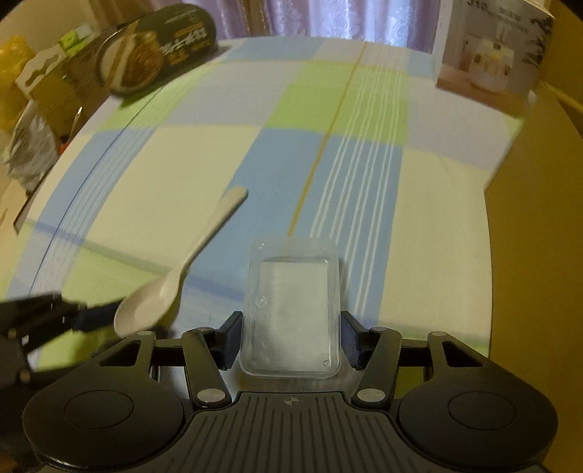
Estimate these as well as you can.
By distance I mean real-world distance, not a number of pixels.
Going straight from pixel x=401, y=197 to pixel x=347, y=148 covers 7.2 centimetres.
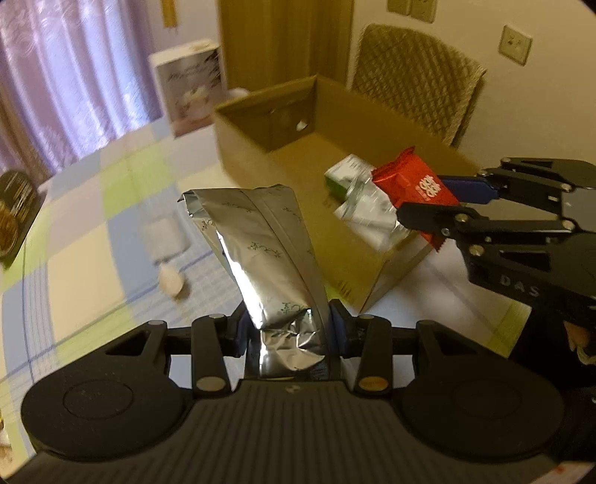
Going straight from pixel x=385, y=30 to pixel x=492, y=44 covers 33.6 centimetres.
